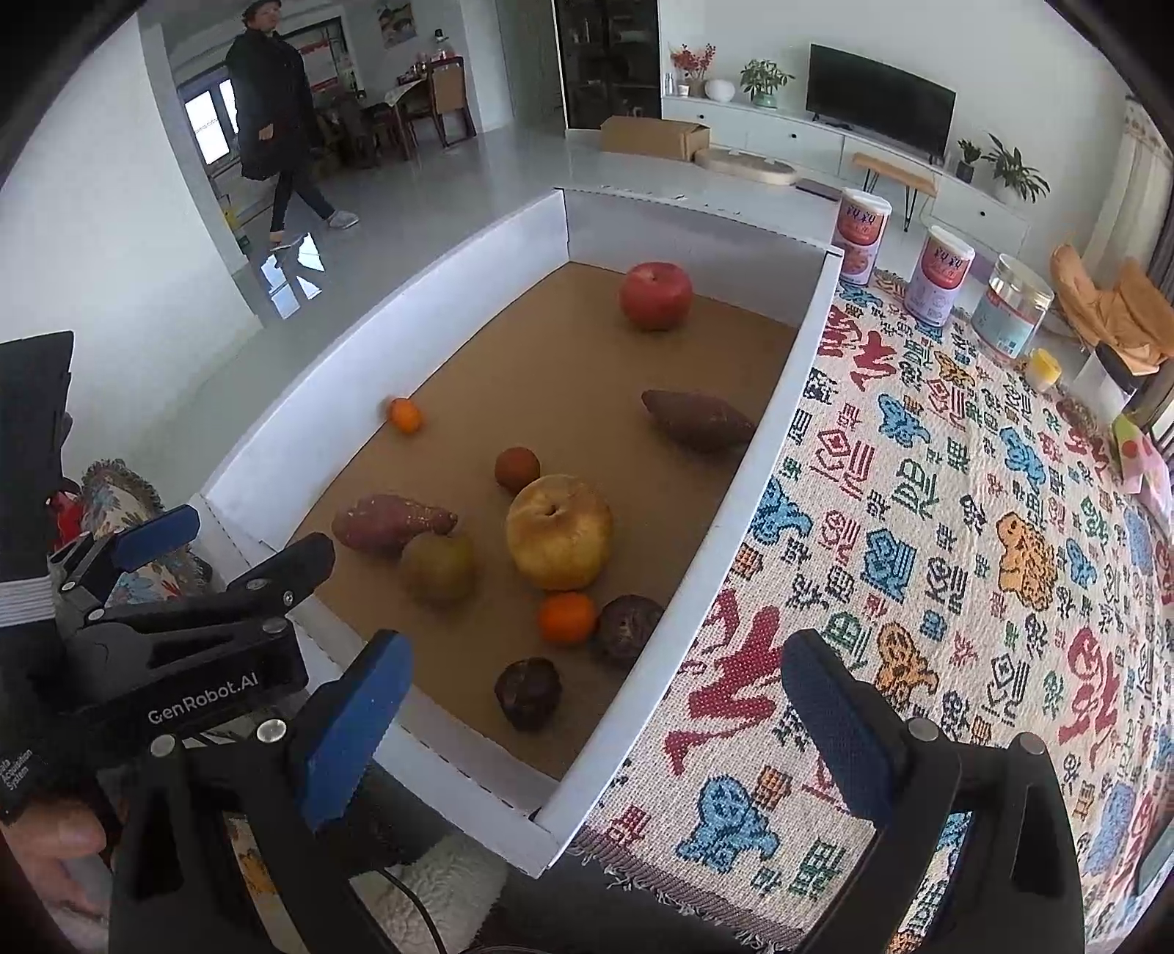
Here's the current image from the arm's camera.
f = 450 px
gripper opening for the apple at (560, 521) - 5.9cm.
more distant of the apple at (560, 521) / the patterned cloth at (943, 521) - The patterned cloth.
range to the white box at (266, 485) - 27.2cm.
